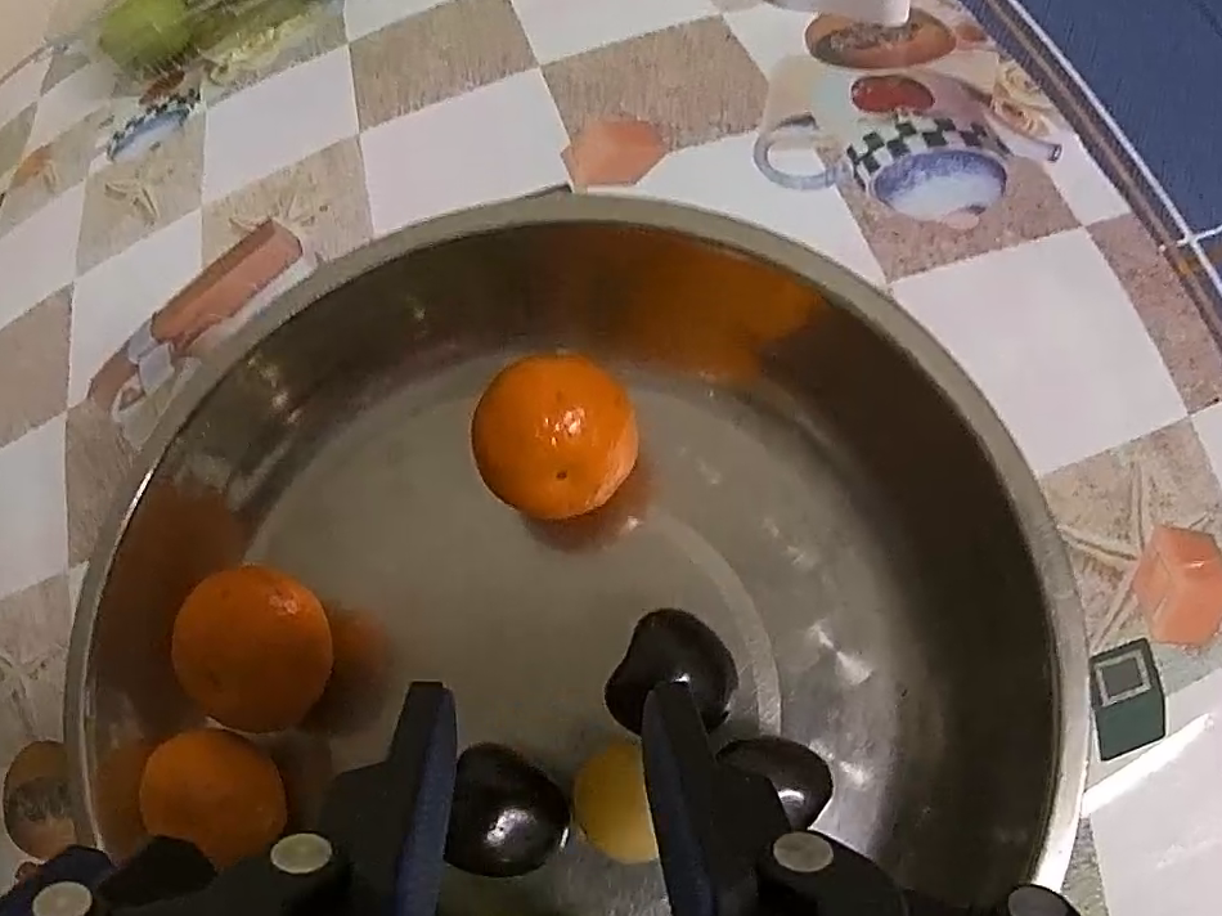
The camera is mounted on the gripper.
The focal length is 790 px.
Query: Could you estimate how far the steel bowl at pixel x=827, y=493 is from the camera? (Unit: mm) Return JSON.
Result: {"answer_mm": 172}
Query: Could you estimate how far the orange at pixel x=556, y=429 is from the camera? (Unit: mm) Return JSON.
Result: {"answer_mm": 164}
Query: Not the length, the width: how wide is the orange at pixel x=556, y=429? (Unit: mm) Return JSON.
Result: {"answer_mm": 35}
